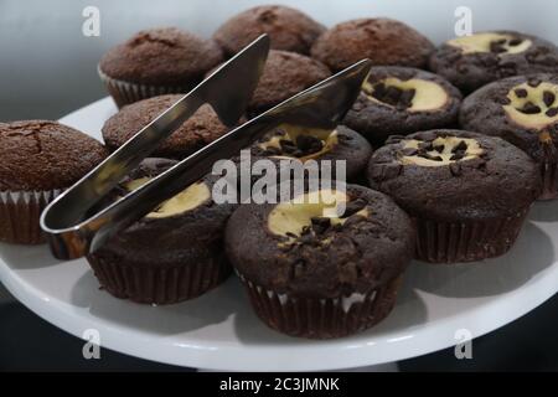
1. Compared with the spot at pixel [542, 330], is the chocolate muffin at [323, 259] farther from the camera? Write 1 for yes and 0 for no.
0
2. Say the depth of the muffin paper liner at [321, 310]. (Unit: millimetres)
Seen from the camera, the muffin paper liner at [321, 310] lies at a depth of 467 mm.
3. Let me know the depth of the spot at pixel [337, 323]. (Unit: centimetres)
Looking through the camera, the spot at pixel [337, 323] is about 47.1 cm away.
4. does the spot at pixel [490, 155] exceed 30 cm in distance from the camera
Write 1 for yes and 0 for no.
1
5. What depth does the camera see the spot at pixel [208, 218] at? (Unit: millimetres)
The range from the camera to the spot at pixel [208, 218] is 495 mm.
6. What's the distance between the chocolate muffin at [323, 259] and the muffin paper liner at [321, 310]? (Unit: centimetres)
The distance from the chocolate muffin at [323, 259] to the muffin paper liner at [321, 310] is 2.2 cm.
